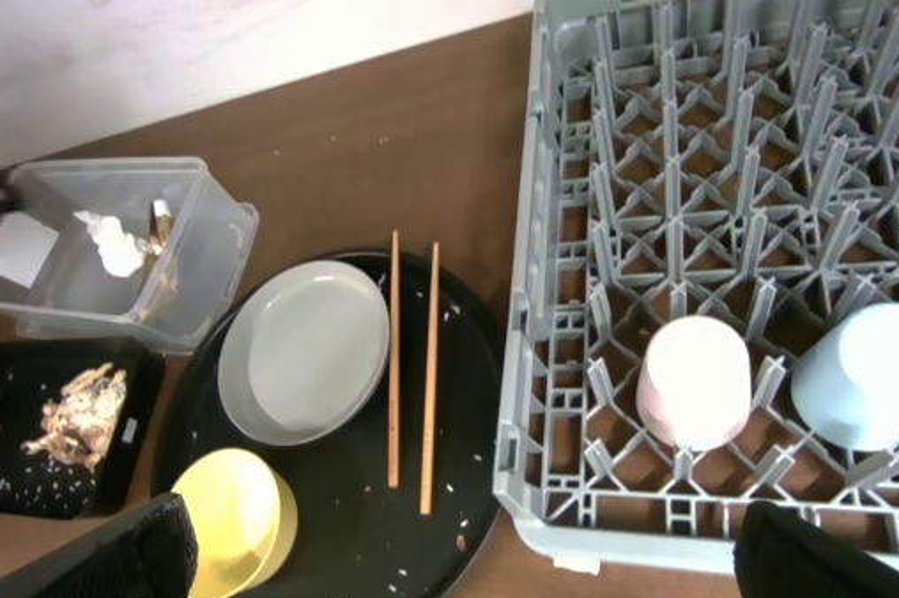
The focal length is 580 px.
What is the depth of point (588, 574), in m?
0.41
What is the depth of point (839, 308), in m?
0.41
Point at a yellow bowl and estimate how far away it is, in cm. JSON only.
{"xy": [238, 496], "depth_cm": 50.2}
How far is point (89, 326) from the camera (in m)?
0.58
